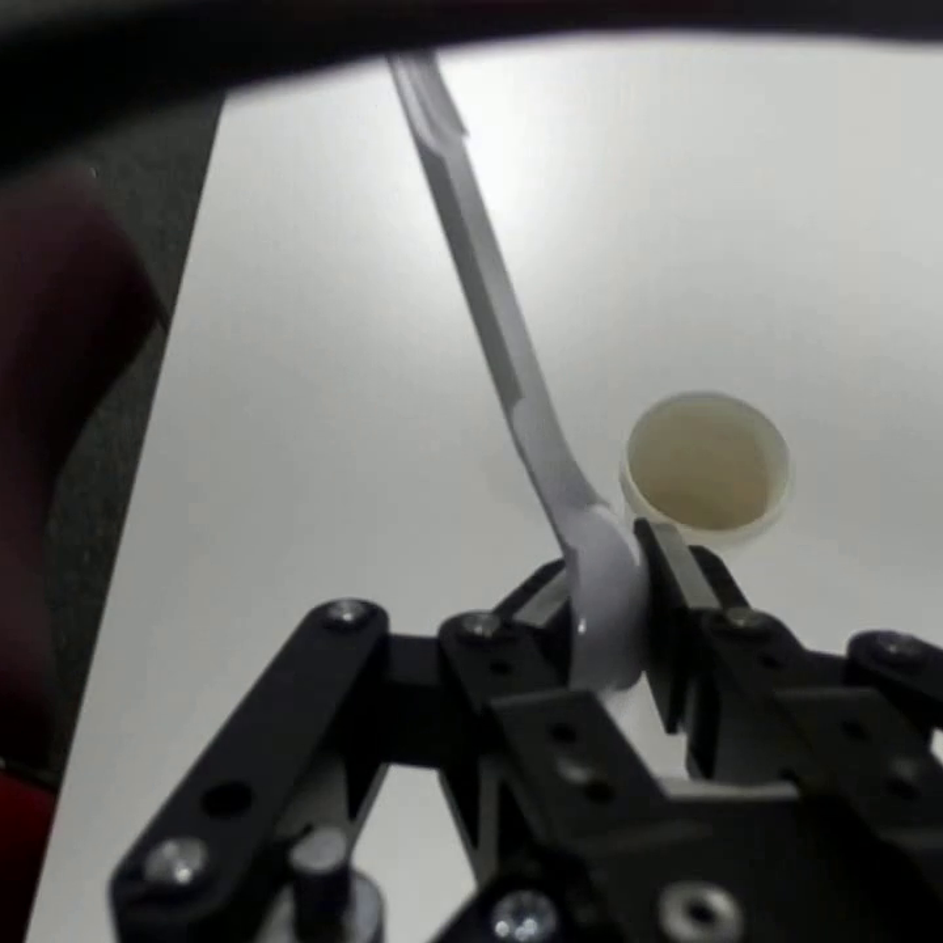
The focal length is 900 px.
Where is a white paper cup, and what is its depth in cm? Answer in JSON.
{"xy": [707, 469], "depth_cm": 45.4}
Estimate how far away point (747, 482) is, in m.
0.437
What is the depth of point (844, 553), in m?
0.497
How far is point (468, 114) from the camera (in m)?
0.695
